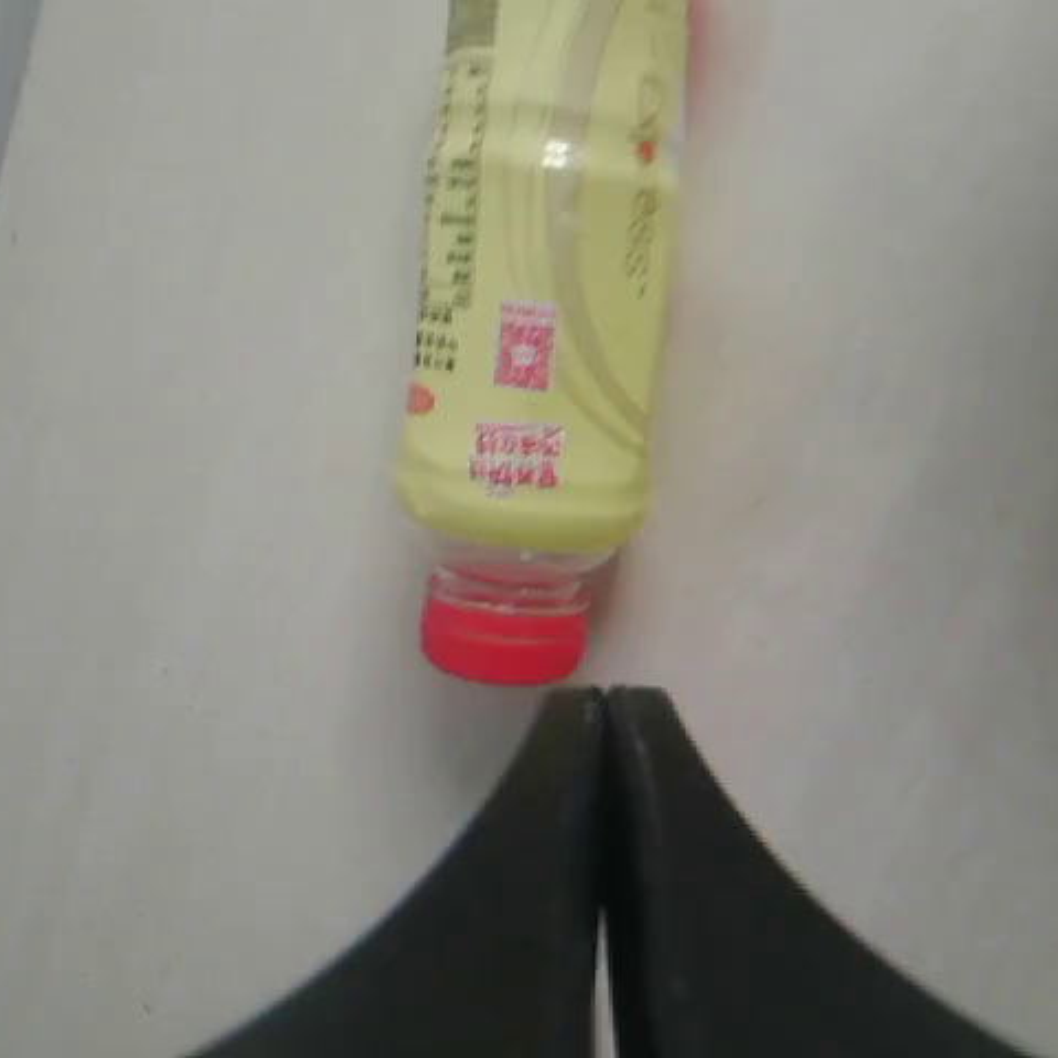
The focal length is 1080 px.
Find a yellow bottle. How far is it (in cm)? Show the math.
Pixel: (552, 164)
Edge pixels: (423, 324), (660, 348)
Apparent size = sqrt((660 - 423)^2 + (348 - 324)^2) = 238 px
Actual size ≈ 5.3 cm
Distance = focal length * actual size / apparent size = 1080 * 5.3 / 238 = 24.1 cm
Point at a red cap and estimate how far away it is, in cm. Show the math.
Pixel: (488, 644)
Edge pixels: (423, 635), (585, 652)
Apparent size = sqrt((585 - 423)^2 + (652 - 635)^2) = 163 px
Actual size ≈ 3.9 cm
Distance = focal length * actual size / apparent size = 1080 * 3.9 / 163 = 25.8 cm
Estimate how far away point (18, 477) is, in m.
0.367
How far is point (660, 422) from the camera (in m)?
0.283
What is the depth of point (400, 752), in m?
0.319
